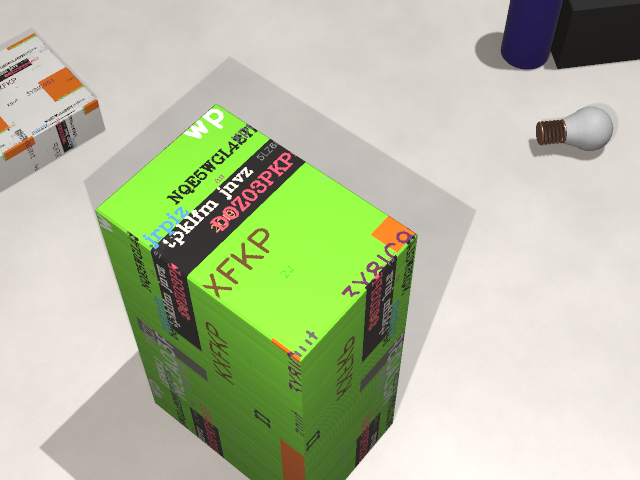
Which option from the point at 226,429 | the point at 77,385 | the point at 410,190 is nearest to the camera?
the point at 226,429

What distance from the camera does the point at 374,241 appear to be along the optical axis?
0.38 m

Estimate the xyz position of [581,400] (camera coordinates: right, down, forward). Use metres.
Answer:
(0.129, 0.079, 0.523)

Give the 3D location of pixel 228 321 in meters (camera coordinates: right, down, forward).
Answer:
(-0.032, 0.029, 0.370)

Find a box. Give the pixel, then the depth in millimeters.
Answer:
[262, 300], 362 millimeters

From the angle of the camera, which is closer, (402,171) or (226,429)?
(226,429)

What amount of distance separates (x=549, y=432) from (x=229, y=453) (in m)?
0.15

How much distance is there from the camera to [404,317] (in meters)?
0.42

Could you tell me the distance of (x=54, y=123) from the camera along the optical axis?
1.925 feet

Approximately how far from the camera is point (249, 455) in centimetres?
47.2

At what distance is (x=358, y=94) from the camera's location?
634 mm

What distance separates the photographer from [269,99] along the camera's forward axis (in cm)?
63.2

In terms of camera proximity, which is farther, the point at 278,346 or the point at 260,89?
the point at 260,89

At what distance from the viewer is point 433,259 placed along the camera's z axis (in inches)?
22.39

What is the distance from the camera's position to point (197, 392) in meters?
0.46

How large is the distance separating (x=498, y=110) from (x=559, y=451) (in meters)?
0.21

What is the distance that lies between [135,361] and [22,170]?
138mm

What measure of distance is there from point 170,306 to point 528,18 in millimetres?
312
